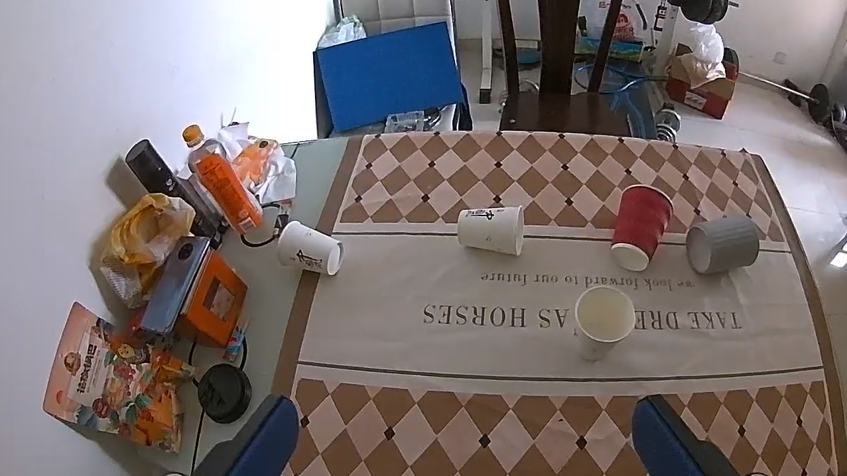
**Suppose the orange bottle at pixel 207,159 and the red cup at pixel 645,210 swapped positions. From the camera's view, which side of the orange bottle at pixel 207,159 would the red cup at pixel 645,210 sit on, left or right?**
left

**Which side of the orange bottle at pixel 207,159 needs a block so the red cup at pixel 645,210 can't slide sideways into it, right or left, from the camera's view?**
right

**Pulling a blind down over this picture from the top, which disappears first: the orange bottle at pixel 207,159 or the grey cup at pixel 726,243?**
the orange bottle

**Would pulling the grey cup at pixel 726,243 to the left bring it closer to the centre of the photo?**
yes

